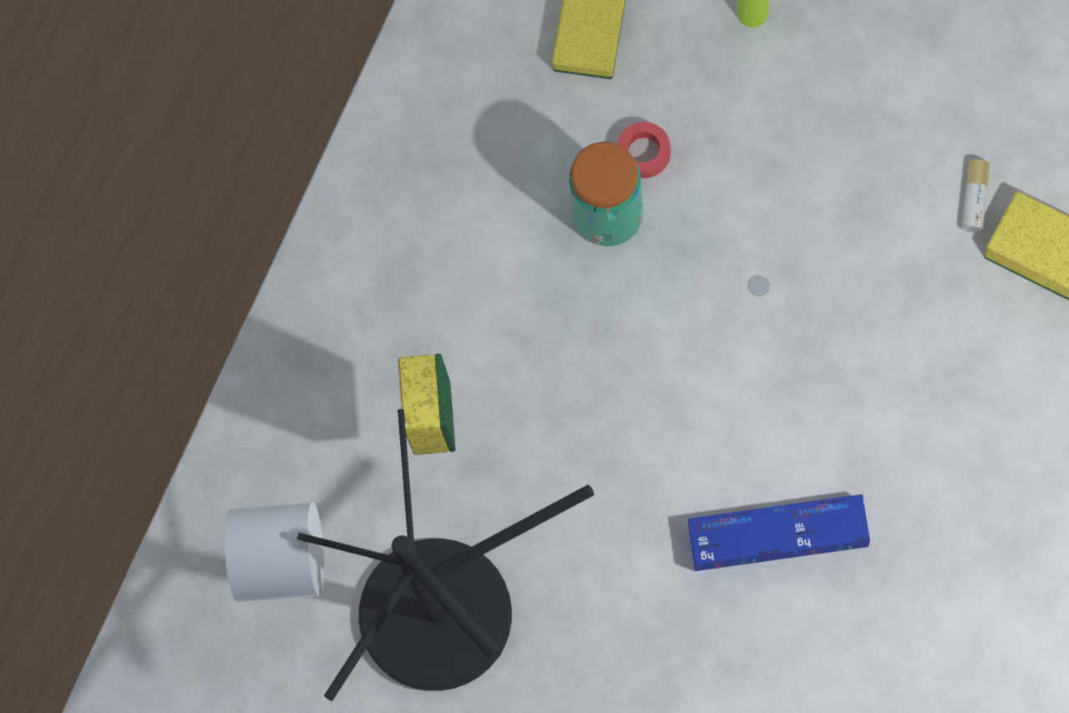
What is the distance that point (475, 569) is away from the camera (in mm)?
3036

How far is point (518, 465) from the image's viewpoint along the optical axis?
3.074 m

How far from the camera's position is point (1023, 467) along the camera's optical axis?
304.7 cm

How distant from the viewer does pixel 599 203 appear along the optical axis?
2995mm

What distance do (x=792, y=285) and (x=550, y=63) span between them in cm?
33.8

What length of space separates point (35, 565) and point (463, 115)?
96.1 cm

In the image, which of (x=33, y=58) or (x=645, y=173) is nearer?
(x=645, y=173)

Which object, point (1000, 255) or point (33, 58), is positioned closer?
point (1000, 255)

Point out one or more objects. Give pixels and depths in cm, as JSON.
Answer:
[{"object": "box", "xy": [778, 533], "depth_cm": 300.8}, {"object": "jar", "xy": [606, 194], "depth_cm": 299.6}]

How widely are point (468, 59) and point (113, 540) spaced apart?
0.923 metres

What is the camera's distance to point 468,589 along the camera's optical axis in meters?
3.032

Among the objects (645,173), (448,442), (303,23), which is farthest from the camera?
(303,23)

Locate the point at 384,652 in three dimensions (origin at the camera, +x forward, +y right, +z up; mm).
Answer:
(3020, -145, -286)

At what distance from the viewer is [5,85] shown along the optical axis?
12.973 feet

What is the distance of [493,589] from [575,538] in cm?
9.6

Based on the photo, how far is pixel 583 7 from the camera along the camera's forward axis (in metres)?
3.164

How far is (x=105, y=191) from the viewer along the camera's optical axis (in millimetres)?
3911

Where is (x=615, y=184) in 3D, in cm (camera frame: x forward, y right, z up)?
(299.8, 7.8, 16.5)
